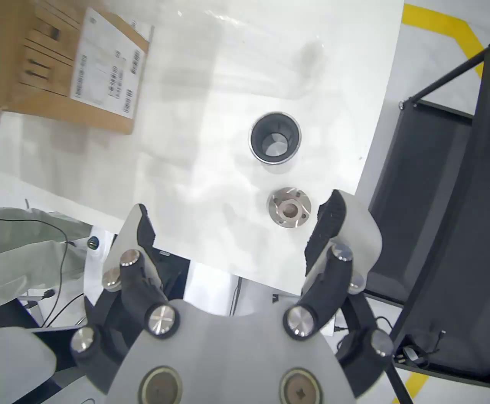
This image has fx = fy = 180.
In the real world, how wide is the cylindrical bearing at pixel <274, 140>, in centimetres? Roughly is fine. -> ~5 cm.
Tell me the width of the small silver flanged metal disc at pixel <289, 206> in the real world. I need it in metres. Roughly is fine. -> ~0.06 m.
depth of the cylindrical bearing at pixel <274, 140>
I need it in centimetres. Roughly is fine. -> ~24 cm.
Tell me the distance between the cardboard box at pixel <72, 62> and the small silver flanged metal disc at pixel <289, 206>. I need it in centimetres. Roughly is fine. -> ~29 cm.
